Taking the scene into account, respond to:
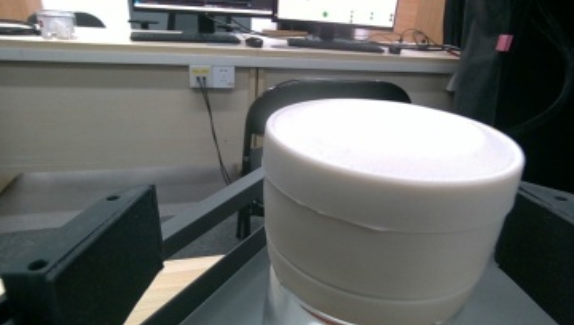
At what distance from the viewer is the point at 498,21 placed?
1.200 metres

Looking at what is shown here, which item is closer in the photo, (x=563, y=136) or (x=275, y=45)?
(x=563, y=136)

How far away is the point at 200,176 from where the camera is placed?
6.058ft

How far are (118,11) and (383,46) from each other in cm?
262.9

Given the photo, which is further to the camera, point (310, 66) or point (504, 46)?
point (310, 66)

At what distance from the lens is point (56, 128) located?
4.427 ft

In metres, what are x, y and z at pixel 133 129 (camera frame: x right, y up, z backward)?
(-0.622, 0.132, -1.417)

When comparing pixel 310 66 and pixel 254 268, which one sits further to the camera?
pixel 310 66

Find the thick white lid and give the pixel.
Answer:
[386,212]

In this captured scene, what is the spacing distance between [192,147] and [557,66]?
4.635 ft

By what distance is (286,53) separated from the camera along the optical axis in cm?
141.3

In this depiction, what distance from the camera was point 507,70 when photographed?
49.22 inches

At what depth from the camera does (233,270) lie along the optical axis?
1.177 feet

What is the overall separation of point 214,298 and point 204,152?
4.061 feet

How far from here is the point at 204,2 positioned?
1554mm

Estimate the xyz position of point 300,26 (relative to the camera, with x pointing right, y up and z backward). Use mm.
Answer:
(66, 650, -1672)

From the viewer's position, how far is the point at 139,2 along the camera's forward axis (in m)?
1.512

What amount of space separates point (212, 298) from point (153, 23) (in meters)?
1.985
